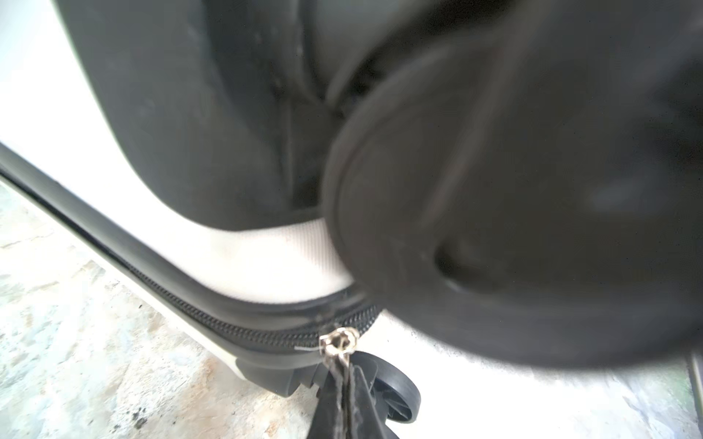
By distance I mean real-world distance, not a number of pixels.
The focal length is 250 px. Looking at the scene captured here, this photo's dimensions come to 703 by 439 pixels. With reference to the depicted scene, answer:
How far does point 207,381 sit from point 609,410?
32.8 cm

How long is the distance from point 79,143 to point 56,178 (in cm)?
2.5

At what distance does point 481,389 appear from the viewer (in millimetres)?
202

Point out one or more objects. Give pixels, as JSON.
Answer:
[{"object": "black zipper", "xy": [213, 323]}]

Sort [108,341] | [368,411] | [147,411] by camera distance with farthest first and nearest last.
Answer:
[108,341], [147,411], [368,411]

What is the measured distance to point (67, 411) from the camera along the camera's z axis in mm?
157

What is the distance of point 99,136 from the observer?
0.064 meters

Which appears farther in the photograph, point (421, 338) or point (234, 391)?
point (421, 338)

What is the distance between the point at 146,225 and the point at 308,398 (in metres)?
0.158

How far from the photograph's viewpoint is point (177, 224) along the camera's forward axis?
72mm

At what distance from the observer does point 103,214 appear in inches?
3.24

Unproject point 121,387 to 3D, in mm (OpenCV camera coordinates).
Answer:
(-151, 100, 169)

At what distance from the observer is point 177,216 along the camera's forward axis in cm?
7.0

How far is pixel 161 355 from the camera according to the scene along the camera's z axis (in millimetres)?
185

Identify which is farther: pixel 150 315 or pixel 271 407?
pixel 150 315

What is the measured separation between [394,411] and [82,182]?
0.646 ft

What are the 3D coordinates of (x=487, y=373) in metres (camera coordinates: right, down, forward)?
(0.127, 0.115, 0.212)

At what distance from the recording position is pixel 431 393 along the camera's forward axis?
7.66 inches
